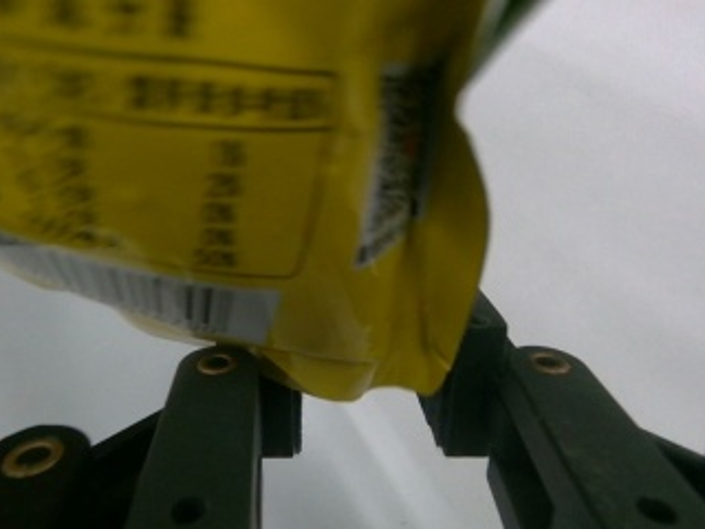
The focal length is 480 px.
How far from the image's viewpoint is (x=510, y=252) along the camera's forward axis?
0.19m

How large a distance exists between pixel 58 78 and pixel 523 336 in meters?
0.16

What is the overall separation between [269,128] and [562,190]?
19.5cm

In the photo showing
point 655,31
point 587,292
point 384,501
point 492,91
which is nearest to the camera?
point 384,501

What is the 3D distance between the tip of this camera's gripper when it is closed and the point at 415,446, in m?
0.06

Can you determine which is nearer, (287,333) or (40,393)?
(287,333)

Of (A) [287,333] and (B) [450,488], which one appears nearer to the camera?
(A) [287,333]

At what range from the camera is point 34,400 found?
0.495ft

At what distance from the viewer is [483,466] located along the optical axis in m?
0.14

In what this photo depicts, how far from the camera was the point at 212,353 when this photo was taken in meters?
0.07

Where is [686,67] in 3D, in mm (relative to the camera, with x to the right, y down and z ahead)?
(184, -110, 279)

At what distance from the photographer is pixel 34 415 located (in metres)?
0.15

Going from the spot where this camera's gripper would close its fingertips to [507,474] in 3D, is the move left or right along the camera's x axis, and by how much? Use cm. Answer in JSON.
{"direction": "right", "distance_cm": 2.3}

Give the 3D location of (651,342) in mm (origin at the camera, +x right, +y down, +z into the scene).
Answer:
(97, 26, 164)

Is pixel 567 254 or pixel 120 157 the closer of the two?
pixel 120 157

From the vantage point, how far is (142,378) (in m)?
0.16

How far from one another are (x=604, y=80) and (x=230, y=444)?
289mm

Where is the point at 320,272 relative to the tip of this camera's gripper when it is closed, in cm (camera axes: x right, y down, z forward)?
(-0.4, -0.6, -5.7)

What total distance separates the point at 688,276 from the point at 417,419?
115 millimetres

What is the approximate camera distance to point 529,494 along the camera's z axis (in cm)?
6.7

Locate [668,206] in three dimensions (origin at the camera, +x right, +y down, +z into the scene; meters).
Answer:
(0.129, -0.024, 0.206)

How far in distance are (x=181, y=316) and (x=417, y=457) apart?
99 mm

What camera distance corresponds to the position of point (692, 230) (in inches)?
7.75

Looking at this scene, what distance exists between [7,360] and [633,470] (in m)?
0.19

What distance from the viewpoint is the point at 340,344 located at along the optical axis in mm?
66

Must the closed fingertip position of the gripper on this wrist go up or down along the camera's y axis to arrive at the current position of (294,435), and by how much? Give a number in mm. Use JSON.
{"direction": "down", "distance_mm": 23}

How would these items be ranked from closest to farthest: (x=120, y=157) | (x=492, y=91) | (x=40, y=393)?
(x=120, y=157) → (x=40, y=393) → (x=492, y=91)
